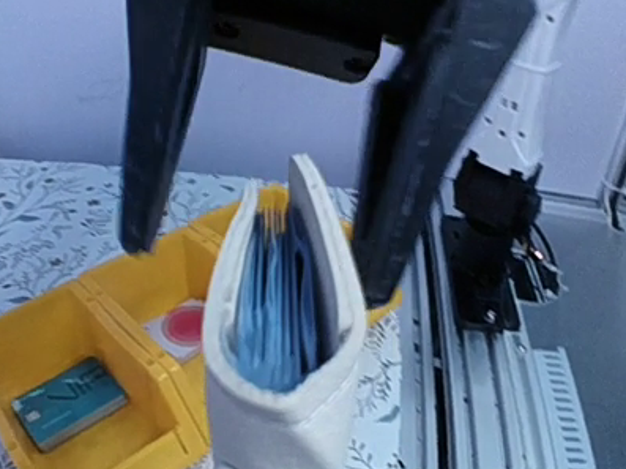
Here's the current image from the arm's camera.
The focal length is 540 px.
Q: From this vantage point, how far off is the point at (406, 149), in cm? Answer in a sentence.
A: The point at (406, 149) sits about 10.9 centimetres away.
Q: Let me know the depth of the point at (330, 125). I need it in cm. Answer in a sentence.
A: It's about 74.0 centimetres away.
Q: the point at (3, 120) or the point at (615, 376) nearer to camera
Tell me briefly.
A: Should be the point at (615, 376).
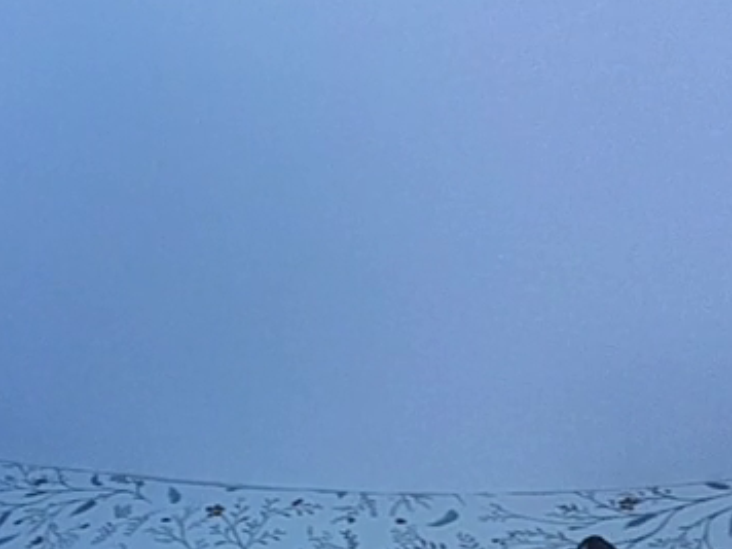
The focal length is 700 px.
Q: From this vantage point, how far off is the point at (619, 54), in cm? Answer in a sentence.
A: The point at (619, 54) sits about 41.3 centimetres away.
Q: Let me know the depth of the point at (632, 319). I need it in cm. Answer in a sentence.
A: It's about 48.5 centimetres away.
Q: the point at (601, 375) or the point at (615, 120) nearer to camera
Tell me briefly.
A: Should be the point at (615, 120).
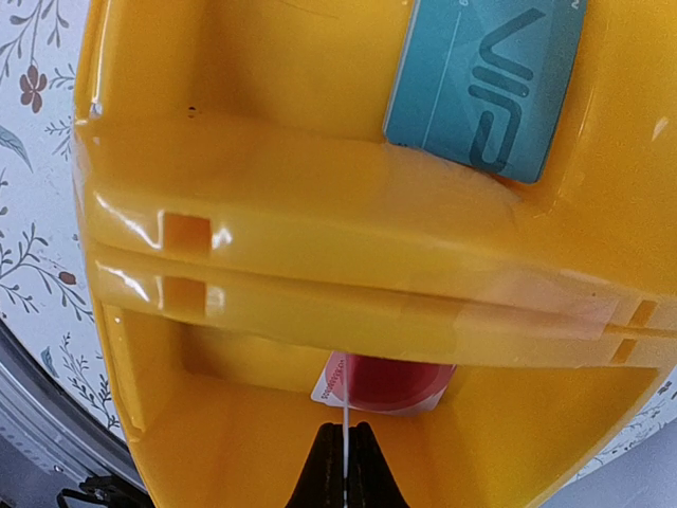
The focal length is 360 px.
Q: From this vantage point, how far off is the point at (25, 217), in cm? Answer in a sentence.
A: The point at (25, 217) sits about 12.2 centimetres away.
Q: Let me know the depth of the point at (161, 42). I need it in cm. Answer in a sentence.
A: It's about 7.9 centimetres away.
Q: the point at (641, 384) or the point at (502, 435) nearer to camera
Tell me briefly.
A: Should be the point at (641, 384).
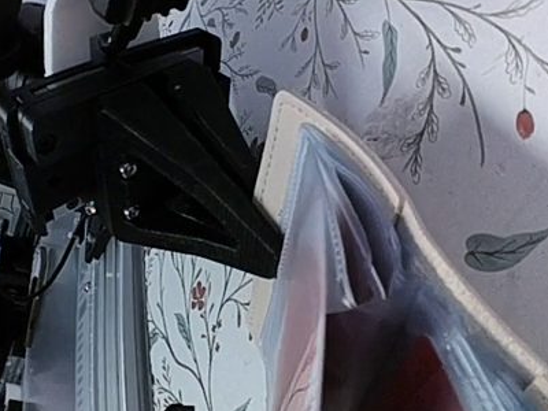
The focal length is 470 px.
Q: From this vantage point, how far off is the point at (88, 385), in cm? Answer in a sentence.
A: The point at (88, 385) sits about 35.6 centimetres away.
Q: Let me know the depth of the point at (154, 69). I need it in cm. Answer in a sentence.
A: It's about 16.6 centimetres away.
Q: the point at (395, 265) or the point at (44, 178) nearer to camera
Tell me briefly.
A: Should be the point at (395, 265).
